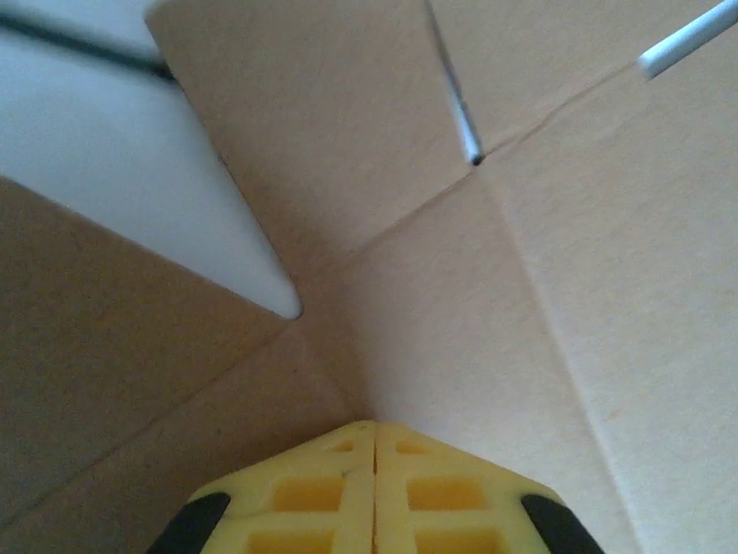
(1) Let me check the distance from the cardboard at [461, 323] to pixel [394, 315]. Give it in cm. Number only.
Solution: 1.7
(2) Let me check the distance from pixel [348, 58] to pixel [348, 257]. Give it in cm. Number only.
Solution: 3.7
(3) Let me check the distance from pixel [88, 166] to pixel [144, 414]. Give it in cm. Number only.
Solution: 4.2
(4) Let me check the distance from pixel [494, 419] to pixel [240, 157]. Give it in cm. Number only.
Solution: 8.3
